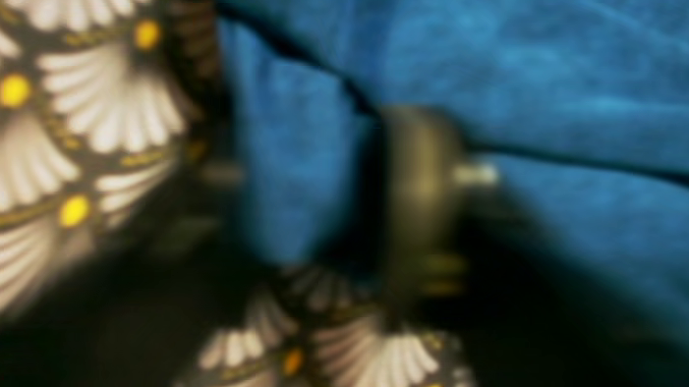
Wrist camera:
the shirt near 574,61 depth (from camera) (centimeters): 11.4
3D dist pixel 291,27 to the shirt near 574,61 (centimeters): 6.1
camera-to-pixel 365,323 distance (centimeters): 13.3
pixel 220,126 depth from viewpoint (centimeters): 11.3
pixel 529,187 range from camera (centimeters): 11.3
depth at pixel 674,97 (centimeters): 11.9
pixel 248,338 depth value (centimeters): 12.5
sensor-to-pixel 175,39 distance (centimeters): 11.2
